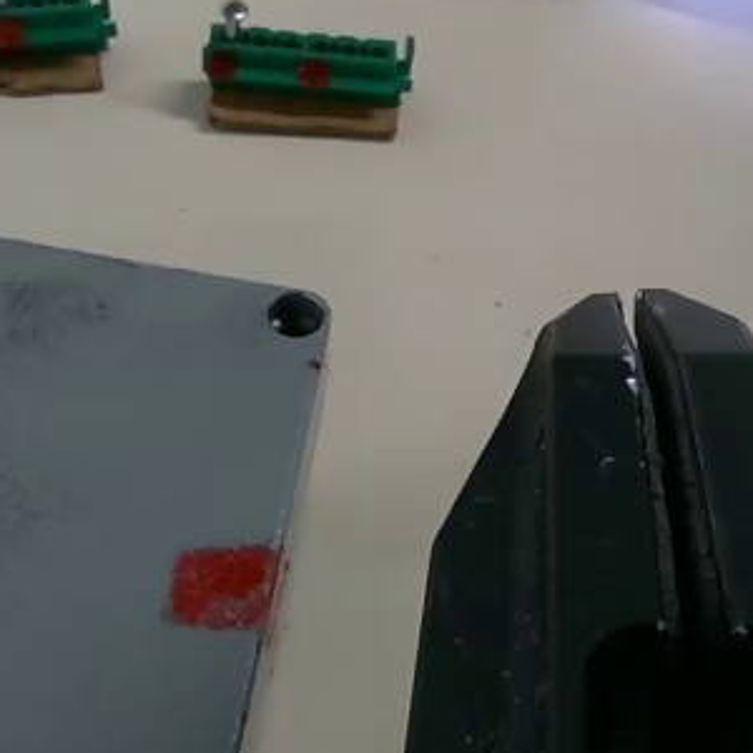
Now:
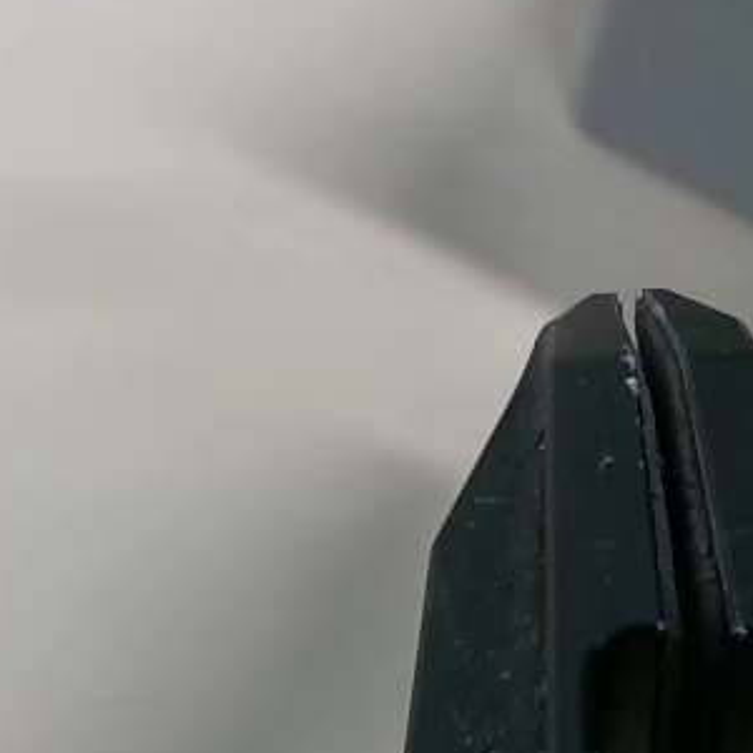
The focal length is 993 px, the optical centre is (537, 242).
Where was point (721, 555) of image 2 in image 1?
on the gripper
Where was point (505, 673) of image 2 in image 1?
on the gripper
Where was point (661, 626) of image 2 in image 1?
on the gripper
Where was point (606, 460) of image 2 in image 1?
on the gripper
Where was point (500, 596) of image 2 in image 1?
on the gripper
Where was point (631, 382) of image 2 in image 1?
on the gripper
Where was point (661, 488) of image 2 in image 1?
on the gripper
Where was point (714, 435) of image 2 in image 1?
on the gripper
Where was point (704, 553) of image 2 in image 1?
on the gripper
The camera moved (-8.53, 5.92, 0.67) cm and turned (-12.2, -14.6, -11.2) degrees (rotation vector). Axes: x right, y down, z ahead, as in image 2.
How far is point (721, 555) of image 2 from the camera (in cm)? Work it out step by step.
In image 1: it moves with the camera, so can't triangulate
Estimated depth ≈ 6.0 cm
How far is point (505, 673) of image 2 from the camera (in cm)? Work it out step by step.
In image 1: it moves with the camera, so can't triangulate
Estimated depth ≈ 5.6 cm
